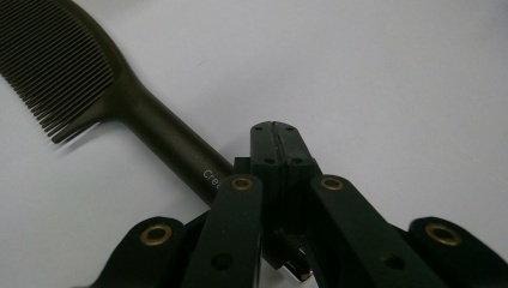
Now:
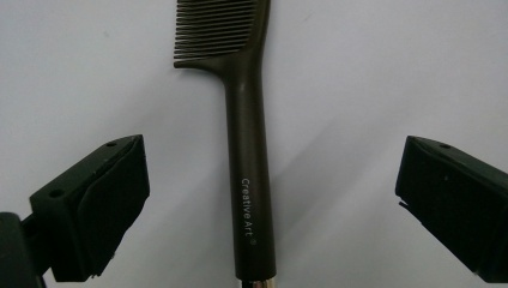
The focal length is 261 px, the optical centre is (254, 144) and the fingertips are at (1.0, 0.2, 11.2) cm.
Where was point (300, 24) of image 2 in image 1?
[193, 69]
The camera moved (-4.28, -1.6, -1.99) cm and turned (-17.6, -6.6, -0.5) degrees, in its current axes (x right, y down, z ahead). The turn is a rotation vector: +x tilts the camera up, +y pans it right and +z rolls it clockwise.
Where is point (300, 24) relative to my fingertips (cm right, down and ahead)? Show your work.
In image 1: (193, 69)
Lens distortion: small
Corrected for the turn = (193, 69) rotated by (17.6, 6.6, 0.5) degrees = (219, -27)
Shift in x = 219 − 300 = -81 px
Pixels from centre = 219 − 254 = -35 px
Depth = (focal length × move right − pixels from centre × move ahead) ÷ shift = (261 × (-4.28) − (-35) × (-1.99)) ÷ (-81) = (-1117.08 − 69.65) ÷ (-81) = -1186.73 ÷ (-81) = 14.7 cm
Right of the camera = (x − centre x) × depth ÷ focal length = (300 − 254) × 14.7 ÷ 261 = 2.6 cm
Down from the camera = (y − centre y) × depth ÷ focal length = (24 − 144) × 14.7 ÷ 261 = -6.8 cm
From the fingertips = (right, down, depth) − fingertips = (2.6, -6.8, 14.7) − (1.0, 0.2, 11.2) = (1.6, -7.0, 3.5) cm
Between the fingers? no
